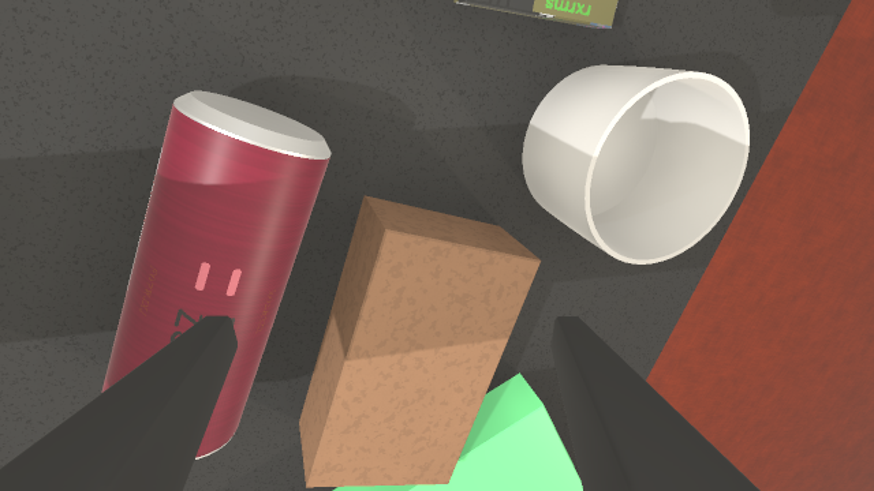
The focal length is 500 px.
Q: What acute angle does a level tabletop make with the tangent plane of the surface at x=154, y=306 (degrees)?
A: 37
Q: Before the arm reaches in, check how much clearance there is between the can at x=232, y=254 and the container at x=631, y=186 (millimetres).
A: 94
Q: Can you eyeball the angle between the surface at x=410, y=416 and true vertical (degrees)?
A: 90
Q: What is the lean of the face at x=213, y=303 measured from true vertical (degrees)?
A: 88
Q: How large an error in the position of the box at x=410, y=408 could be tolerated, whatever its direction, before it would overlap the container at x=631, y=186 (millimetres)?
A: 21
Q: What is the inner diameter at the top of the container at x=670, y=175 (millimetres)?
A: 77
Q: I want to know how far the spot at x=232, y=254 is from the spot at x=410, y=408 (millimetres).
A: 109
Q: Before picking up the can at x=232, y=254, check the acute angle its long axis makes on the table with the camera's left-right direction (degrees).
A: 67
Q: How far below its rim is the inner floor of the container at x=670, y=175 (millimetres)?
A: 52
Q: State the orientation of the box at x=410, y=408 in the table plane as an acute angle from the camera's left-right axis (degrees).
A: 71
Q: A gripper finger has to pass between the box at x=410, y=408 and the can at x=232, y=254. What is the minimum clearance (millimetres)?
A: 25
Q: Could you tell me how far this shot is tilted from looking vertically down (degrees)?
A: 30
